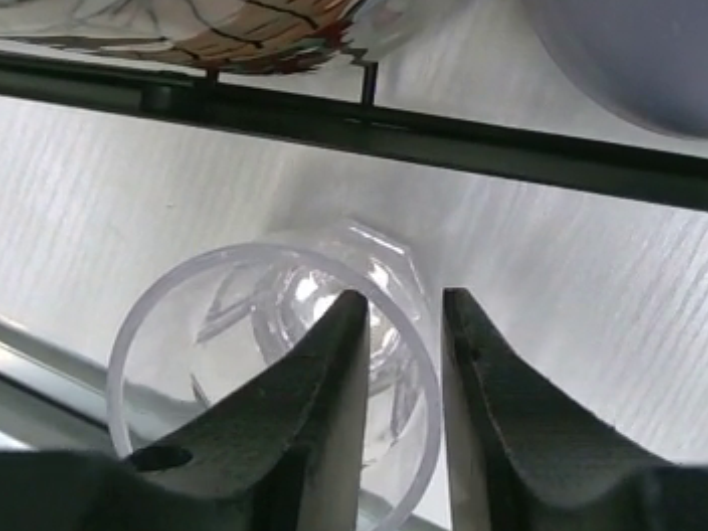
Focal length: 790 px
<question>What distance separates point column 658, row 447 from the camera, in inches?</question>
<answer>8.2 in.</answer>
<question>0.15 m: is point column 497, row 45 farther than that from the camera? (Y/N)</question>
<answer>Y.</answer>
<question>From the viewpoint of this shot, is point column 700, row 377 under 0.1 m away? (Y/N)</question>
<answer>N.</answer>
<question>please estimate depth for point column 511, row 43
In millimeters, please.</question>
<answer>191 mm.</answer>
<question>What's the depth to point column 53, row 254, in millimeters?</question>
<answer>230 mm.</answer>
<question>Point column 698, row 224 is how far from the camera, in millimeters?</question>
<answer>193 mm.</answer>
